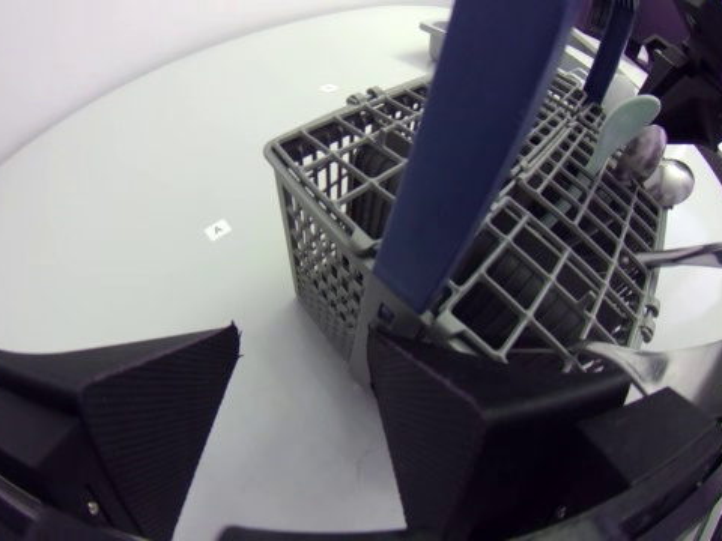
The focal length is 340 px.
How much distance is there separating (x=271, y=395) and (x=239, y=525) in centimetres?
8.2

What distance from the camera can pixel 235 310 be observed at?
0.21m

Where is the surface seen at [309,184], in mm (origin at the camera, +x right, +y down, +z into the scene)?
(-17, -29, 110)

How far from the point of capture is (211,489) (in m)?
0.15

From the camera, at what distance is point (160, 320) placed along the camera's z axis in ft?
0.65

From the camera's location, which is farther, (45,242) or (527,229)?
(45,242)

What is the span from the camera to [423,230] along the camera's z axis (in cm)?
7.4

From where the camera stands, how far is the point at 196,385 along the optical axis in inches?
3.01

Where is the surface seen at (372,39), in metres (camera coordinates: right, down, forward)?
(0.027, -0.377, 0.468)

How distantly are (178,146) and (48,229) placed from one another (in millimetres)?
160

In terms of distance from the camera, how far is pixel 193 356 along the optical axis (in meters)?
0.07

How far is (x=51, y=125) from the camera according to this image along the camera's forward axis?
0.32m

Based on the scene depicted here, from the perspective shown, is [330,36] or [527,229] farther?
[330,36]

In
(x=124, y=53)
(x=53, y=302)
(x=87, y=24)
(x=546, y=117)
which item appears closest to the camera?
(x=546, y=117)

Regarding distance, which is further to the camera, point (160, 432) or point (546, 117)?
point (546, 117)

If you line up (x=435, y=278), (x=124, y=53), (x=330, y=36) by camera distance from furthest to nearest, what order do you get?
(x=330, y=36), (x=124, y=53), (x=435, y=278)

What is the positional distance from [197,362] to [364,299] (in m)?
0.06

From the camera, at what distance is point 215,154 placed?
0.29 metres

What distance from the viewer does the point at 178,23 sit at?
1.223ft

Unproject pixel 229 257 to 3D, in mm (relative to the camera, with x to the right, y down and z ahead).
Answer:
(-93, -8, 229)

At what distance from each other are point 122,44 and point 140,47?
33mm

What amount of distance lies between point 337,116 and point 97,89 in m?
0.49

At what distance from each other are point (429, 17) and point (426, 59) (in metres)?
0.29
